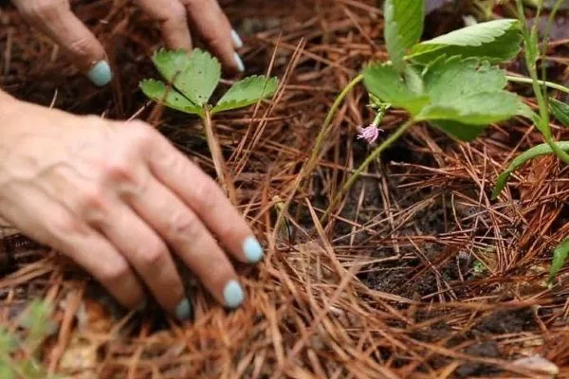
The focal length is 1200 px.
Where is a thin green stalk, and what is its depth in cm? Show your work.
Pixel: (315, 148)
Endpoints: (275, 229), (360, 74)
Span in the image = √((360 - 275)² + (229 - 74)²) = 177 px
Actual span ≈ 10.7 cm
Distance from the camera = focal length × actual span / span in the image = 1200 × 10.7 / 177 = 72.5 cm
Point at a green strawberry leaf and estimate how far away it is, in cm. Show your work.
Pixel: (473, 43)
Endpoints: (406, 57), (521, 35)
Span in the image = √((521 - 406)² + (57 - 35)²) = 117 px
Actual span ≈ 6.9 cm
Distance from the camera = focal length × actual span / span in the image = 1200 × 6.9 / 117 = 70.8 cm
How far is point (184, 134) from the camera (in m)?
0.82
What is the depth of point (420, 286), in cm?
72.6
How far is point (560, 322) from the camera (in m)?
0.68
